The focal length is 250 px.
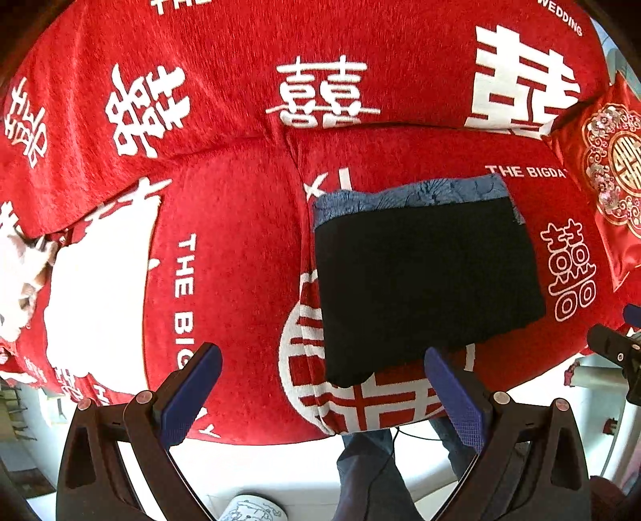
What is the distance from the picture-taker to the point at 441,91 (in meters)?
0.307

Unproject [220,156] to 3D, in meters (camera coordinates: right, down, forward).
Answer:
(-0.203, -0.234, 0.425)

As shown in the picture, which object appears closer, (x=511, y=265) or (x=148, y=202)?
(x=511, y=265)

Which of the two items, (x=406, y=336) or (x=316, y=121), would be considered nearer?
(x=406, y=336)

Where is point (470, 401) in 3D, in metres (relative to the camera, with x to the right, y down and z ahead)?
(0.052, 0.044, 0.066)

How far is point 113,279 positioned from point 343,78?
1.816 ft

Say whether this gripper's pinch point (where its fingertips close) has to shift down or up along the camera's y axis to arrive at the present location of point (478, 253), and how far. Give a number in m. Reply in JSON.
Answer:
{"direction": "up", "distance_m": 0.057}

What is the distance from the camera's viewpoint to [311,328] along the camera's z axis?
0.326 metres

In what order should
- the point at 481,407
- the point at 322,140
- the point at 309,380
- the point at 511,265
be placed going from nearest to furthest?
the point at 481,407
the point at 511,265
the point at 309,380
the point at 322,140

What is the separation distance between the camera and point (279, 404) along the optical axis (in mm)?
302

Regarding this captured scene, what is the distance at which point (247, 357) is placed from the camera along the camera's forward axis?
0.311 metres

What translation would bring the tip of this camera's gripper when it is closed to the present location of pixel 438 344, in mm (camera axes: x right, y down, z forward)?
(120, 37, 97)

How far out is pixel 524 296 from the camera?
8.46 inches

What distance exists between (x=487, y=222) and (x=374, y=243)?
0.477 ft

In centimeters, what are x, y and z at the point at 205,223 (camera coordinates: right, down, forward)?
(-19.3, -8.4, 37.3)

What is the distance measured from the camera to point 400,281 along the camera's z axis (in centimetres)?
24.3

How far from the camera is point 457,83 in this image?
0.958 ft

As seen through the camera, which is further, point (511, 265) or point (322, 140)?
point (322, 140)

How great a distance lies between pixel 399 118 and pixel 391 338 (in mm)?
366

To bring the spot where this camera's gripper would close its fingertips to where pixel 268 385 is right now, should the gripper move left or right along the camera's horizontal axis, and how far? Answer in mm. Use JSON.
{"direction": "left", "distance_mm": 72}

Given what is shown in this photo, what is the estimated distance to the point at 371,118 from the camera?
0.359m

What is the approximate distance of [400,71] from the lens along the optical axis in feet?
0.947

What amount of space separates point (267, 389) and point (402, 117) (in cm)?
48.5

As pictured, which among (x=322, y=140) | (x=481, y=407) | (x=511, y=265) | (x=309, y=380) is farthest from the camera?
(x=322, y=140)

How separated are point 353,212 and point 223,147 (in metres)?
0.333

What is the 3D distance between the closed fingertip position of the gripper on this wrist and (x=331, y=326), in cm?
12.2

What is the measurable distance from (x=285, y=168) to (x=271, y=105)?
12.4 centimetres
